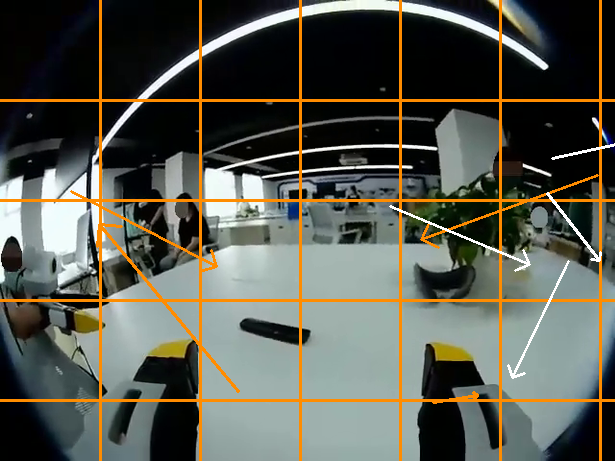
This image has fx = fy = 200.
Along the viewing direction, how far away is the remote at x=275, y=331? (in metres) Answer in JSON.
{"result_m": 0.36}
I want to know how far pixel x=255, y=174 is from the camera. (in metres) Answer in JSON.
{"result_m": 4.94}
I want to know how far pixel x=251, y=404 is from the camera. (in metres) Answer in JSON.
{"result_m": 0.20}
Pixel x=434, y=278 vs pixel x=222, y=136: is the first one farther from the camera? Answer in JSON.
{"result": false}
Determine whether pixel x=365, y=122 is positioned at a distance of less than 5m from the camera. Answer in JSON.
{"result": true}
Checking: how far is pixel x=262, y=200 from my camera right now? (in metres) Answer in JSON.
{"result_m": 4.96}
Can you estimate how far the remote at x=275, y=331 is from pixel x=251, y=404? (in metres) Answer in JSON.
{"result_m": 0.17}
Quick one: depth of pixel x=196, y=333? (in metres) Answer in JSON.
{"result_m": 0.36}
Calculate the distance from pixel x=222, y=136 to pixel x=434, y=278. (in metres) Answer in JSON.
{"result_m": 3.80}
